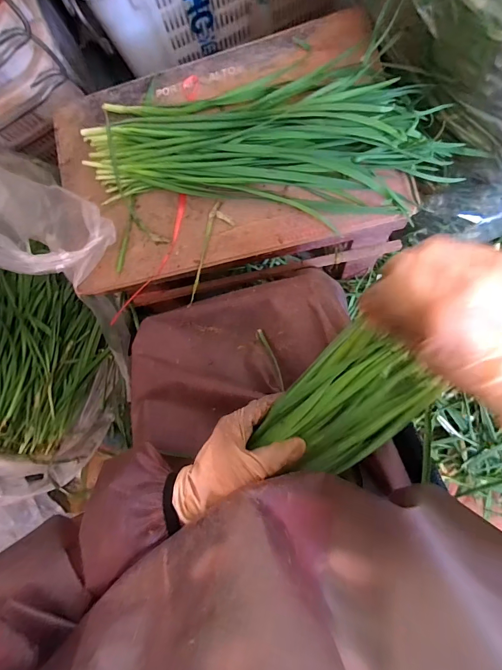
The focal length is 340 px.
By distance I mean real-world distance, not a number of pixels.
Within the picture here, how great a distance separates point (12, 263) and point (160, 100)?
0.322 metres

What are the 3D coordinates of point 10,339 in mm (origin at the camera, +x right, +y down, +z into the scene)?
(-474, 9, 665)

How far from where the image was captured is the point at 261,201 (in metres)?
0.475

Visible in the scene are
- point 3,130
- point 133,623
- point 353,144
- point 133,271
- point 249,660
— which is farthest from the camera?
point 3,130

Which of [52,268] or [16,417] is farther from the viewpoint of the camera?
[16,417]

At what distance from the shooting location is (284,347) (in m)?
0.408

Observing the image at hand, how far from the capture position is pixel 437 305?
19.4cm

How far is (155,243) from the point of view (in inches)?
19.38

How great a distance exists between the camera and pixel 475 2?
310mm

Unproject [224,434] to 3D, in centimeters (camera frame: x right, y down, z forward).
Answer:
(-2.3, 8.6, 30.0)

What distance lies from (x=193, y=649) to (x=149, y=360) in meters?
0.322

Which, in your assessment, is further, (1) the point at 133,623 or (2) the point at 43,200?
(2) the point at 43,200

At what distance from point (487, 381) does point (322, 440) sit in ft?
0.479

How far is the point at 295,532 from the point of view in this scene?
0.233 metres

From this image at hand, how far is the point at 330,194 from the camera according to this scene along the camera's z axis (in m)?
0.463

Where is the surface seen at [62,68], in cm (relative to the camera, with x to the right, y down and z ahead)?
(-31.2, -44.2, 55.2)

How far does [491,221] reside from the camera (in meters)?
0.590

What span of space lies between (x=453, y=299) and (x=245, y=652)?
0.197 meters

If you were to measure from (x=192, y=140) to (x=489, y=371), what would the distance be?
0.446 meters

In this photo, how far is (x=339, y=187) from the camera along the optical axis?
0.458 m

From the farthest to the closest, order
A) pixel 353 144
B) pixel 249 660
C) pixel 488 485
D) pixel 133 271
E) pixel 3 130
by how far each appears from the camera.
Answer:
pixel 488 485
pixel 3 130
pixel 133 271
pixel 353 144
pixel 249 660

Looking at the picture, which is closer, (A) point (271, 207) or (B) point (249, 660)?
(B) point (249, 660)

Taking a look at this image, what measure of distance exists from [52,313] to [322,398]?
56.8cm
